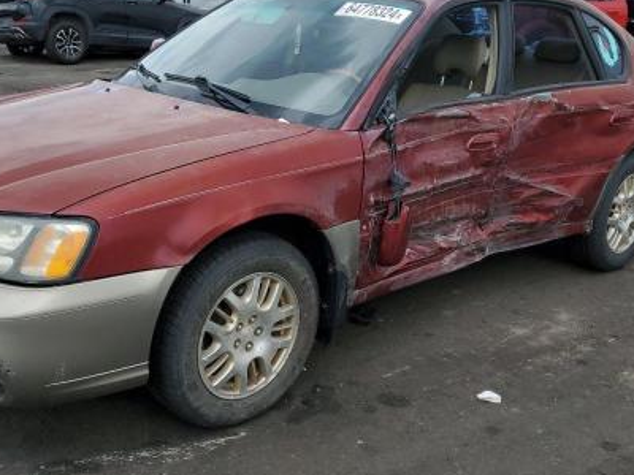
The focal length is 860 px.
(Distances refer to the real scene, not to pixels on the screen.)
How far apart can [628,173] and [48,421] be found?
11.6 feet

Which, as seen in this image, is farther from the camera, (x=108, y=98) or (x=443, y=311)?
(x=443, y=311)

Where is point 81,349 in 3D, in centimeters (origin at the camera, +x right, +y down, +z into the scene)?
(-75, 36, 272)

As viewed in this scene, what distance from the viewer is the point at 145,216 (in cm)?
278

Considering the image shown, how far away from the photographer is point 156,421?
10.8 ft

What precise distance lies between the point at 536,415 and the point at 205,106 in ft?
6.11

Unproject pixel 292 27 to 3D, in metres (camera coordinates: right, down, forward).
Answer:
(-0.12, -0.98, 4.03)

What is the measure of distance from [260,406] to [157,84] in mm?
1622

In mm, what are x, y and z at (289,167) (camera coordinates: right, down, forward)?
(-104, -263, 3211)

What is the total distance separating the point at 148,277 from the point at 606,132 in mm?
3004

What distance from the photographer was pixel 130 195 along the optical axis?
109 inches

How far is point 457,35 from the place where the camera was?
13.3 ft

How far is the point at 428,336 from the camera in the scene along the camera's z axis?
424 centimetres

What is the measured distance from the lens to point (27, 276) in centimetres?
266

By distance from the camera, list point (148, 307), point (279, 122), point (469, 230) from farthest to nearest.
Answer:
point (469, 230) → point (279, 122) → point (148, 307)

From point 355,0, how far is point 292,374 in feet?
5.85

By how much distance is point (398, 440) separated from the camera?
3.29 meters

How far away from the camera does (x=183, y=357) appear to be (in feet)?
9.76

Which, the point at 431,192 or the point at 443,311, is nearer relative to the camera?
the point at 431,192

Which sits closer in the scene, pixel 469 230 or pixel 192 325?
pixel 192 325

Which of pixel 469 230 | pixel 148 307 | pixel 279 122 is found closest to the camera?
pixel 148 307

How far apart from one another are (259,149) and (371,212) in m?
0.62

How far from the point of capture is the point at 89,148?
308cm
